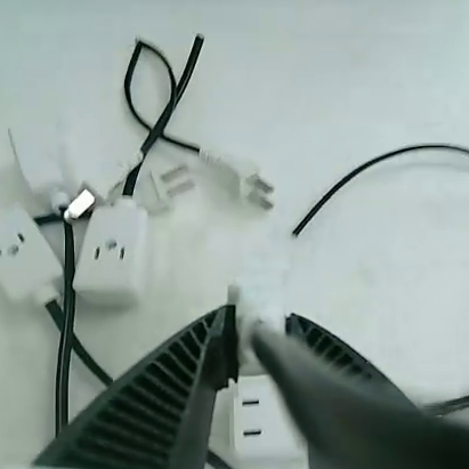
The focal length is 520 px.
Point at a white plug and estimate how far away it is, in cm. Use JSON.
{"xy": [237, 175], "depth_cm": 29.4}
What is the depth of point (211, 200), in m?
0.289
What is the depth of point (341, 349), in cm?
11.6
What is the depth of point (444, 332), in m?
0.243
